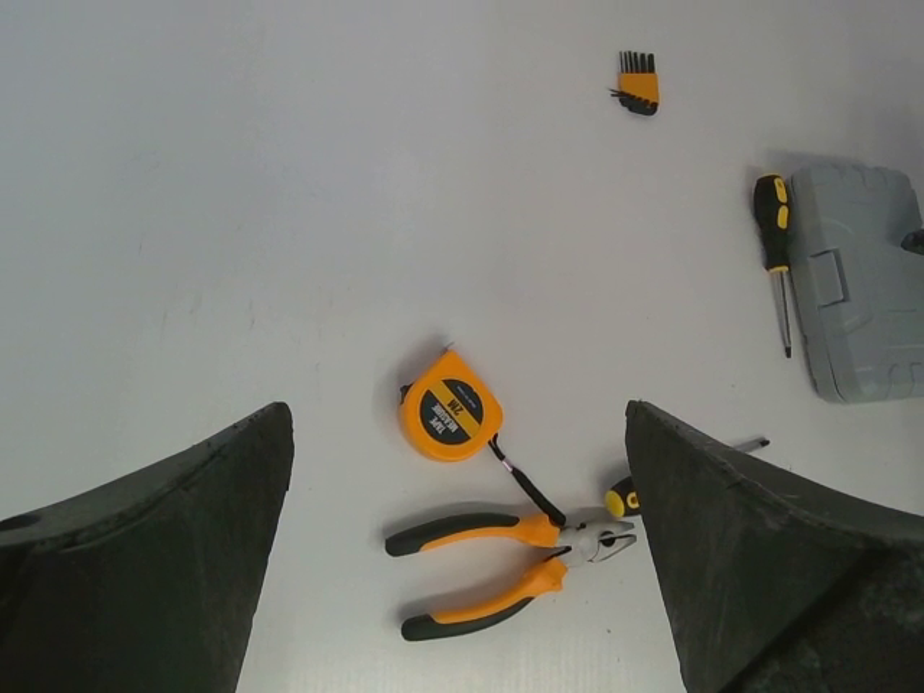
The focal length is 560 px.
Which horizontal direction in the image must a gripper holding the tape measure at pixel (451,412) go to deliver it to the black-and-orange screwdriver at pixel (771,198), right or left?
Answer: Right.
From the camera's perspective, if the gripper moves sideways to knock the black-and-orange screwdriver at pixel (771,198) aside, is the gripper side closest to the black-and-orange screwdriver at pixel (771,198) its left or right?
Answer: Right.
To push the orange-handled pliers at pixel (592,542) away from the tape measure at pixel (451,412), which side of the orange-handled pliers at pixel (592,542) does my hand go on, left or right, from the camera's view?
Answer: Left.
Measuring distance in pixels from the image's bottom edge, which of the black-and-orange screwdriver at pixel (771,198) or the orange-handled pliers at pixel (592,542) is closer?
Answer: The orange-handled pliers.
